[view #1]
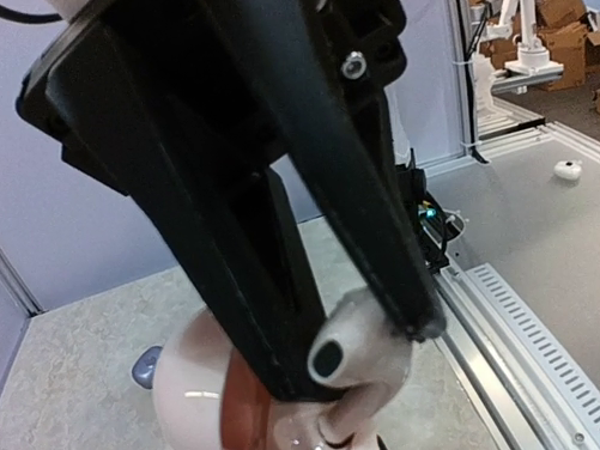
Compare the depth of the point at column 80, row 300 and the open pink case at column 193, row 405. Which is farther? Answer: The point at column 80, row 300, I'd say.
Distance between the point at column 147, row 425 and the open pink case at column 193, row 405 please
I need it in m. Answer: Somewhere around 0.478 m.
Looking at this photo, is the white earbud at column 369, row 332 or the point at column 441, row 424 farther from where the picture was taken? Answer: The point at column 441, row 424.
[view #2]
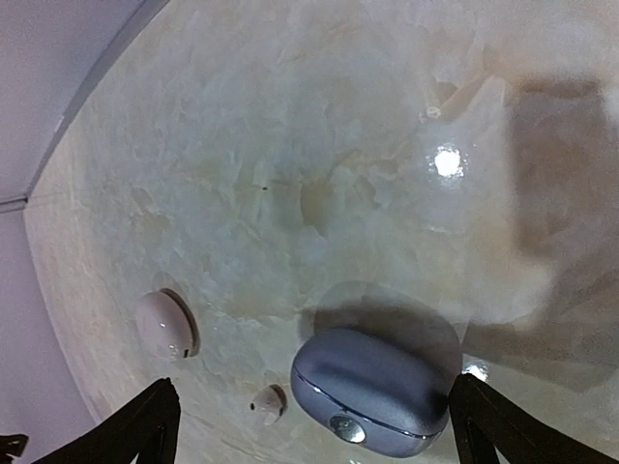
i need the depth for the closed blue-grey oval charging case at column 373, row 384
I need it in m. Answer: The depth is 0.098 m.
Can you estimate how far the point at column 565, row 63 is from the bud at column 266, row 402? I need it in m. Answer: Roughly 0.197 m.
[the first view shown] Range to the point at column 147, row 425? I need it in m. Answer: Maybe 0.444 m.
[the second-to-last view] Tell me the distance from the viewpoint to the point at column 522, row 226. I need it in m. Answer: Maybe 0.570 m.
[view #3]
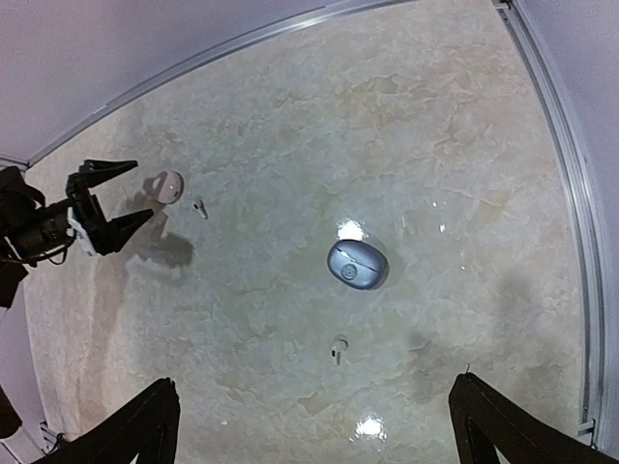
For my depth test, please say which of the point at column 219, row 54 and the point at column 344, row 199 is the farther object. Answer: The point at column 219, row 54, it's more distant.
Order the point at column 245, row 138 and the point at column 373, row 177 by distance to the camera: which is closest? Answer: It's the point at column 373, row 177.
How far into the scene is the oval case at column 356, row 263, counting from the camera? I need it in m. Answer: 0.341 m or so.
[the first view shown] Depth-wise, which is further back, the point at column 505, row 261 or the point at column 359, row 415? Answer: The farther one is the point at column 505, row 261.
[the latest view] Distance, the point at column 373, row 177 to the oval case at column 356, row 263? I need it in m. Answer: Around 0.103 m, point to point.
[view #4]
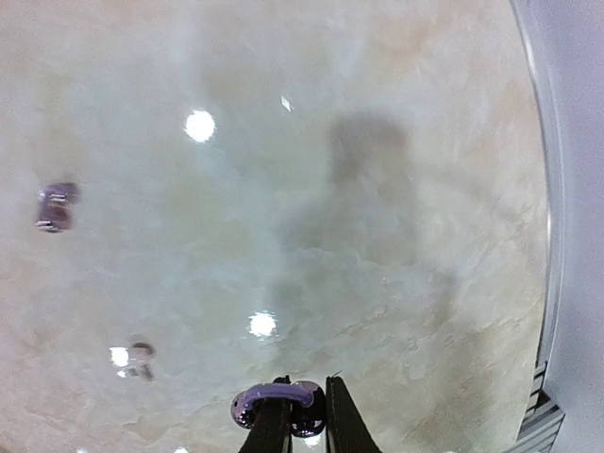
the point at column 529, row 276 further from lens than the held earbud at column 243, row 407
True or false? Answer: true
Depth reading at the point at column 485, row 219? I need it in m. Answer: Roughly 0.177 m from the viewpoint.
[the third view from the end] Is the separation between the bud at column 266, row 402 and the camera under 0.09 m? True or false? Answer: false
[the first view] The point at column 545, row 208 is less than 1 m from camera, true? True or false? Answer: true
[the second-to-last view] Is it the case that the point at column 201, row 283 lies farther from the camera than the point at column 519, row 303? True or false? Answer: true
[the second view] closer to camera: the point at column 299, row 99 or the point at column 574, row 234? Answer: That would be the point at column 574, row 234.
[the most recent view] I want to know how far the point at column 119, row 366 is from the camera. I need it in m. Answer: About 0.182 m from the camera.
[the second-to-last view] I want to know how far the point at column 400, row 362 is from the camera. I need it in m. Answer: Approximately 0.342 m.
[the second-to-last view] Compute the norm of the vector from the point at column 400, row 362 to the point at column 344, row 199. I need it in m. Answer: They're about 0.198 m apart.
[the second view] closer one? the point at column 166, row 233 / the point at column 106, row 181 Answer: It's the point at column 166, row 233.
